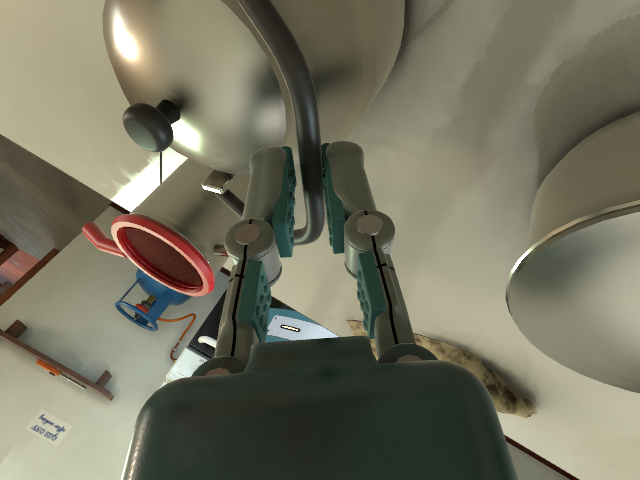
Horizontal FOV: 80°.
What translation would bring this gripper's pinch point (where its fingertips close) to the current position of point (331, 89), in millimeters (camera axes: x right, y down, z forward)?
(8, -43, 33)

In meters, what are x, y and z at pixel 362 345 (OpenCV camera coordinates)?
(0.007, 0.018, 0.066)

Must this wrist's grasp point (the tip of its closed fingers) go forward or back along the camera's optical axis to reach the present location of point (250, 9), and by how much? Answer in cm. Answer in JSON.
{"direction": "back", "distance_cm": 3.0}

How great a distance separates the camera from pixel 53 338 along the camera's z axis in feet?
6.044

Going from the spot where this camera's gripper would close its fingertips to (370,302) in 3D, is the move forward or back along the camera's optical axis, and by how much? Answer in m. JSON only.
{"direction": "back", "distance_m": 0.037}

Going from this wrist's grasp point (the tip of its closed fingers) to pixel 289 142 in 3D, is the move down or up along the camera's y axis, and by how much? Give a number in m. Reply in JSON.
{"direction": "up", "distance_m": 0.025}

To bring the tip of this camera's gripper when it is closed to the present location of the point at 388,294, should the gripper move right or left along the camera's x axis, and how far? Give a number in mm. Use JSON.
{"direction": "right", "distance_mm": 18}

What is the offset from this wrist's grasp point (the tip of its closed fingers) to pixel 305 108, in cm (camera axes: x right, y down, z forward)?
(0.0, -1.7, -2.1)

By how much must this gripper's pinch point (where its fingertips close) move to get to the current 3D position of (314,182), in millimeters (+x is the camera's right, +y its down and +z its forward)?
(2, -1, -2)

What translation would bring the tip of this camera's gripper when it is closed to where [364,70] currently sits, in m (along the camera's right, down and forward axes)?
(0.022, -0.052, 0.035)

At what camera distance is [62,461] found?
1.639 m

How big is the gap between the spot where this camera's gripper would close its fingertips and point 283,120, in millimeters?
40

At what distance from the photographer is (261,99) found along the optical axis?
0.137 meters

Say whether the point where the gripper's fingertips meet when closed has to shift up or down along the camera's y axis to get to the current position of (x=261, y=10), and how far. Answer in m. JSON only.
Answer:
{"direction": "up", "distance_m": 0.036}

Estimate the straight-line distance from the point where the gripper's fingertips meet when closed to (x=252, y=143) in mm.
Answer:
45

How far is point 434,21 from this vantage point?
182 mm

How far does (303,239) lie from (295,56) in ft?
0.222

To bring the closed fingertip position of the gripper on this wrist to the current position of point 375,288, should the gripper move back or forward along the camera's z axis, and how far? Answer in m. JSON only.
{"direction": "back", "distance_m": 0.035}
